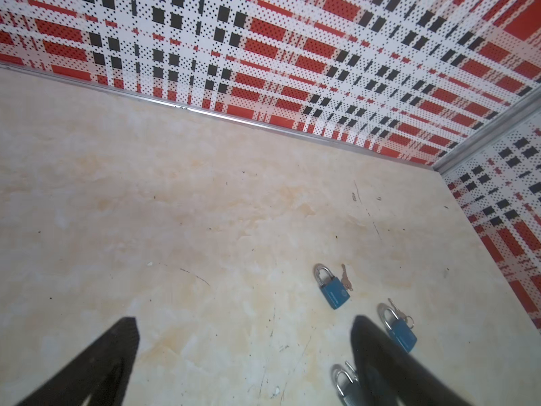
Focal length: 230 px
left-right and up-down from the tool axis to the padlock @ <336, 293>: Right 6.0 inches; down 7.8 inches.
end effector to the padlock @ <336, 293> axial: 7.9 inches.
